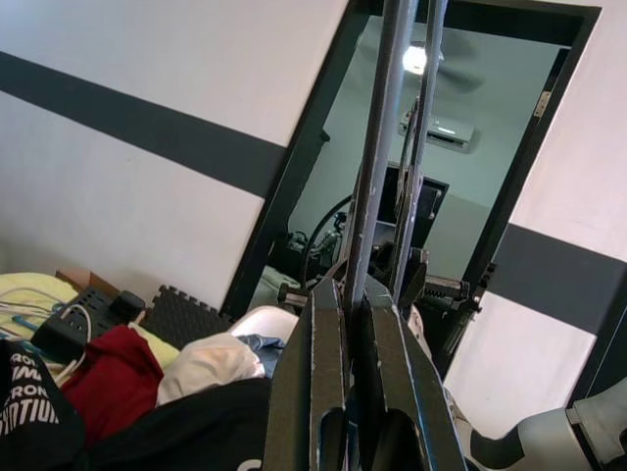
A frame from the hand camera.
### i need the depth for the surface at <174, 401>
Estimated at 19.3 inches.

### Quick one: the surface at <375, 370> or the surface at <574, 378>, which is farther out from the camera?
The surface at <574, 378> is more distant.

### Depth reading at the surface at <417, 395>?
Maybe 2.6 inches.

### Tell me how far into the scene the surface at <541, 208> sits, measured from the camera.
I'd estimate 47.4 inches.

